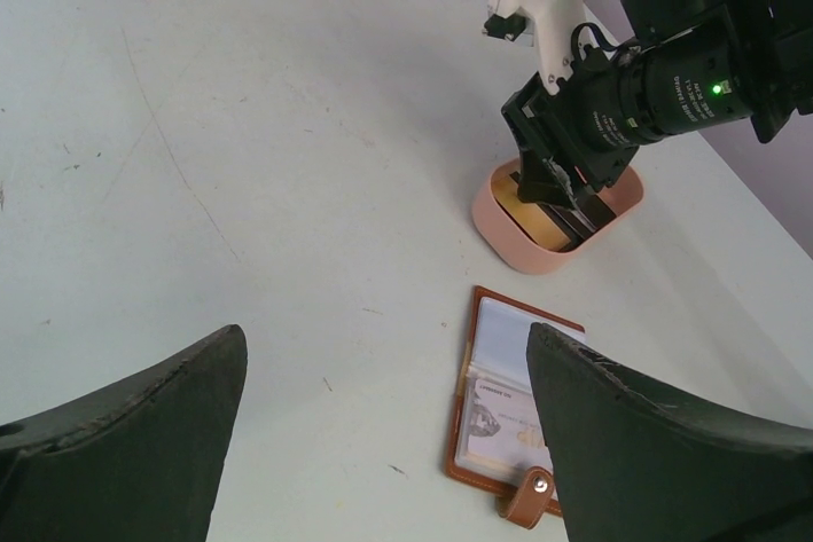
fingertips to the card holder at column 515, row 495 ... 221 mm
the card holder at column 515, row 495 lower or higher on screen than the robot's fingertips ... lower
